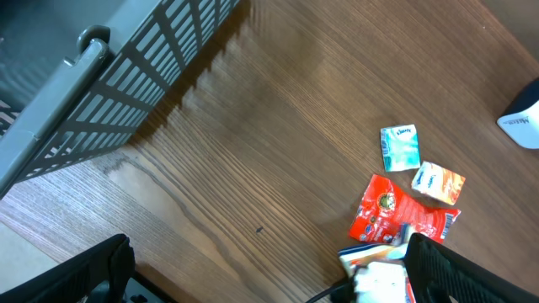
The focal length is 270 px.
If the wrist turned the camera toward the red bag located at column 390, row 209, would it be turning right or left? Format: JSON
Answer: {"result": "right"}
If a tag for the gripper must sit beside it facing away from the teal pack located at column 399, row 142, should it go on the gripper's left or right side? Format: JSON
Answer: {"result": "left"}
